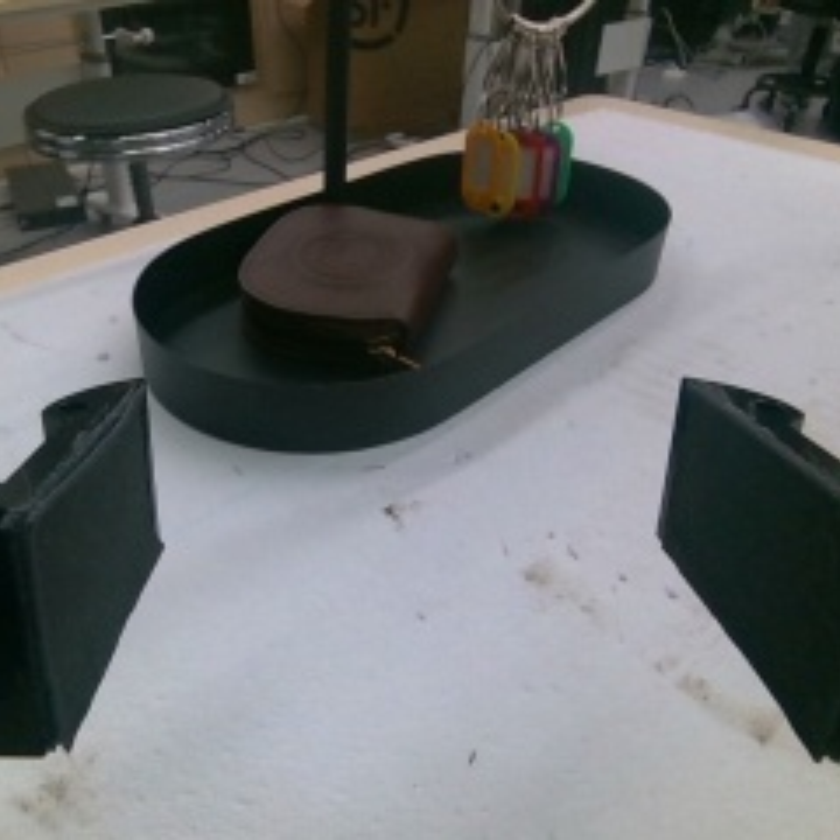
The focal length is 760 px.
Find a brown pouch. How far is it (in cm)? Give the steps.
Location: (344, 271)
Edge pixels: (239, 268), (436, 300)
Size in pixels = √((436 - 239)² + (300 - 268)²) = 200 px
Physical size ≈ 8.8 cm
Depth = focal length · physical size / size in pixels = 760 · 8.8 / 200 = 33.4 cm
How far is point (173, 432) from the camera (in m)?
0.29
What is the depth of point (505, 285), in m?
0.38
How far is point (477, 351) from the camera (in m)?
0.29
